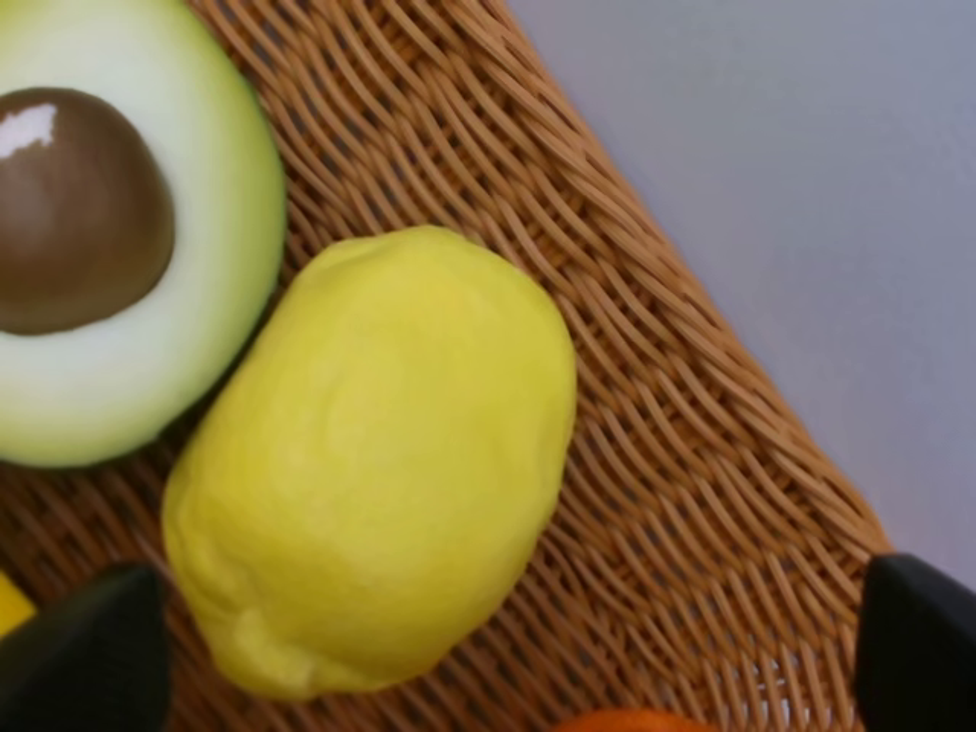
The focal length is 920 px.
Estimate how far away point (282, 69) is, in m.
0.188
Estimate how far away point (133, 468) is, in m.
0.180
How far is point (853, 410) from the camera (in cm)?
20.3
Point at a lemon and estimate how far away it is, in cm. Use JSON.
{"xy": [374, 459], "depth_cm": 13.3}
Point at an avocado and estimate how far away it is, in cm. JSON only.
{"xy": [107, 229], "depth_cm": 13.4}
